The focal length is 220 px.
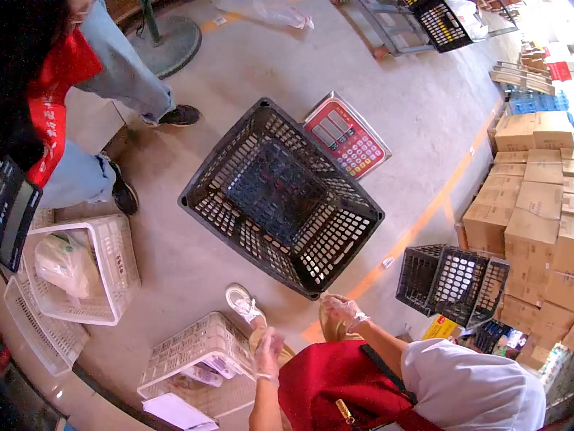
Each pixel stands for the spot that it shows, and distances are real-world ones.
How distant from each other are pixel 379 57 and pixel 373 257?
1208mm

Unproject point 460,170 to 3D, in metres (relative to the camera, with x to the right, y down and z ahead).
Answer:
(1.379, -0.369, 1.342)

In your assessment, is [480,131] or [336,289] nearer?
[336,289]

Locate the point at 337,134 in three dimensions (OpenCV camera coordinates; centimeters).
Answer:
(13.0, -21.6, 54.8)

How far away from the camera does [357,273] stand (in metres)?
1.12

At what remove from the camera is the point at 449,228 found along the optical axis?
4.387ft

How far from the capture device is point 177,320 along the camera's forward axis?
34.37 inches

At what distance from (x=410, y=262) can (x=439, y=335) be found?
0.88 m

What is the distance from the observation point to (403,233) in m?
1.18

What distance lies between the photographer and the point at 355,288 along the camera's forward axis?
1.13 m

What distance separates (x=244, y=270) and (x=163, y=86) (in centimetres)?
81.0

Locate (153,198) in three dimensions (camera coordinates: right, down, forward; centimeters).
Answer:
(-55.7, -7.3, 79.6)

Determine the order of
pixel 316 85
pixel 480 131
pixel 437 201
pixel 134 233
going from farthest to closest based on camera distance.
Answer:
pixel 480 131, pixel 437 201, pixel 316 85, pixel 134 233

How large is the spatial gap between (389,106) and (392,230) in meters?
0.73

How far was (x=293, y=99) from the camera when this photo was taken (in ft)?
3.18

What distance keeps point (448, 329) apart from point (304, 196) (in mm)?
1634

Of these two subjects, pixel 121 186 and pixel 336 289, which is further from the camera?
pixel 336 289

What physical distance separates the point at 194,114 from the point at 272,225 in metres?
0.57

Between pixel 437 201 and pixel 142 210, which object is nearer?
pixel 142 210

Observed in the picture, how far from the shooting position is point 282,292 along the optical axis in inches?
38.68

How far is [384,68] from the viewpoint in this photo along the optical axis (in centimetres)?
102.9

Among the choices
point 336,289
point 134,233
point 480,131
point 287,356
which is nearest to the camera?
point 287,356

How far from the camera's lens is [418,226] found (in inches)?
47.97
